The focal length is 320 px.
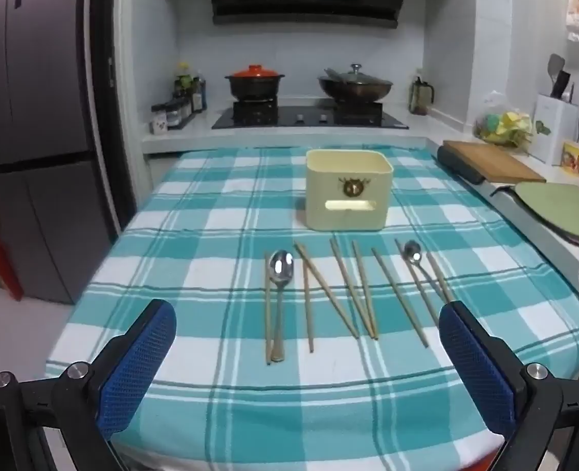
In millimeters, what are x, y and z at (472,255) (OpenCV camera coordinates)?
(344, 42, 526)

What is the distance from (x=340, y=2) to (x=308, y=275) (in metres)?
1.262

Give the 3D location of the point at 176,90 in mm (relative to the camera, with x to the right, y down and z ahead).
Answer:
(-528, -650, 1273)

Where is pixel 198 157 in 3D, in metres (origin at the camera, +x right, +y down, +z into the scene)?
(-0.299, -0.248, 0.977)

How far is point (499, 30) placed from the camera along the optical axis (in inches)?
33.55

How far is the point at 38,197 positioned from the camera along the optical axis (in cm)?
102.6

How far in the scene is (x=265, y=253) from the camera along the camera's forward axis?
1.800ft

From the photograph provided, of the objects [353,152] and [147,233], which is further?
[353,152]

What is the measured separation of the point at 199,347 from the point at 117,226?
0.928 meters

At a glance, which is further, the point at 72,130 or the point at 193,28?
the point at 193,28

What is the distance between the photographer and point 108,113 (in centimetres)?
86.1

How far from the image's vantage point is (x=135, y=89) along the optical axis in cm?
90.6

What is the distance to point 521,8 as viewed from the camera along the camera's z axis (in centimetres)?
73.7

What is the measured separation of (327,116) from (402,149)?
0.353 metres

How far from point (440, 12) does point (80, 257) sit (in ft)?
6.547

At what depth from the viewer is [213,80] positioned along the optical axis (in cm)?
141.1

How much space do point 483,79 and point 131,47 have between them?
1.312m

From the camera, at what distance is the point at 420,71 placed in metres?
1.382

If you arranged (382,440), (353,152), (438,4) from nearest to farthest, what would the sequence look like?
(382,440) < (353,152) < (438,4)

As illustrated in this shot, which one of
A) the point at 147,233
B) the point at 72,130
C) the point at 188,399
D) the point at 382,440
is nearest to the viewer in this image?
the point at 382,440

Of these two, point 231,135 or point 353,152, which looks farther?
point 231,135

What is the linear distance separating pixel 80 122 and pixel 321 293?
1011mm

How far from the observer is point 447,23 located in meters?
1.049
